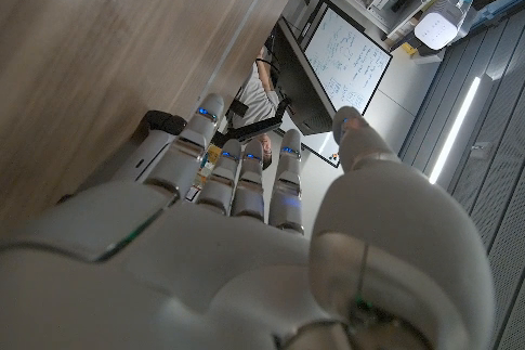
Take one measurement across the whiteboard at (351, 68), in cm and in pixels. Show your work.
Physical size ≈ 74.3 cm
Opposite edges: (307, 45), (378, 83)
Apparent size = sqrt((378 - 307)^2 + (83 - 45)^2) = 81 px
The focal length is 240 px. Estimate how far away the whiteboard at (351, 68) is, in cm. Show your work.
Depth = focal length * physical size / apparent size = 240 * 74.3 / 81 = 220.1 cm
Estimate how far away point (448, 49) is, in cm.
274.9
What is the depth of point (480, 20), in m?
2.31
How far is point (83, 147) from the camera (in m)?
0.17
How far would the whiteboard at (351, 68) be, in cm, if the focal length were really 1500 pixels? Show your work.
Depth = focal length * physical size / apparent size = 1500 * 74.3 / 81 = 1375.9 cm
